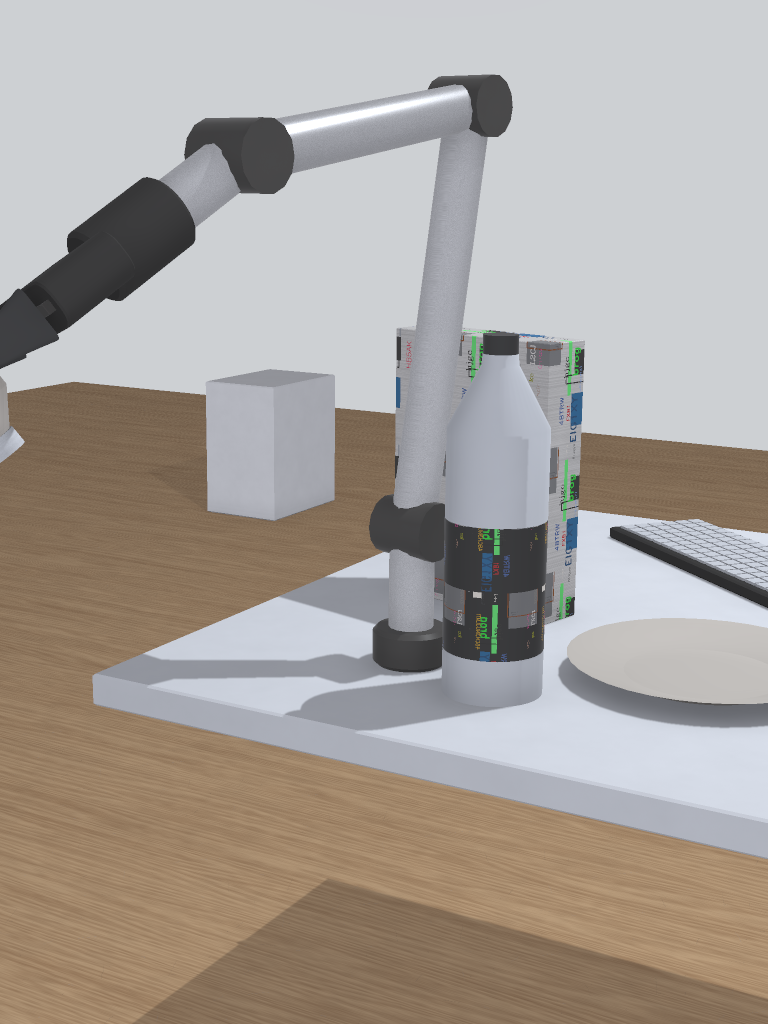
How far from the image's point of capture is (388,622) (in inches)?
55.59

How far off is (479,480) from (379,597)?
1.288 ft

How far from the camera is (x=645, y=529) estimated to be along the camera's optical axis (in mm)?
1868

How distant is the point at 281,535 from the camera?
181.41 inches

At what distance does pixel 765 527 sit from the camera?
4.776m

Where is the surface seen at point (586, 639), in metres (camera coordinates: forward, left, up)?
(1.427, -0.189, -0.119)

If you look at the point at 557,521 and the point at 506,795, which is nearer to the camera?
the point at 506,795

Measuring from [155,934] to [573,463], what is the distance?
42.88 inches

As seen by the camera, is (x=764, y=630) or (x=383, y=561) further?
(x=383, y=561)

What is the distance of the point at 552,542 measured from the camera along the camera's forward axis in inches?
59.66

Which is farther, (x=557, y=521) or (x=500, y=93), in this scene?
(x=557, y=521)

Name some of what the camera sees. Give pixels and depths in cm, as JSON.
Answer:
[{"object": "plate", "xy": [678, 659], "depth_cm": 141.3}]

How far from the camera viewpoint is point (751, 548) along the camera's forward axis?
1.777 m

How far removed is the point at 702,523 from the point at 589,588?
30.0 cm

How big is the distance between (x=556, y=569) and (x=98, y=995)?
96.4cm

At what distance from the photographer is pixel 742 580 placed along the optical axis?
5.409ft

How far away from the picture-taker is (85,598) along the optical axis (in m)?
3.919

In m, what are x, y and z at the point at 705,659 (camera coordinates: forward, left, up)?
(1.414, -0.297, -0.136)
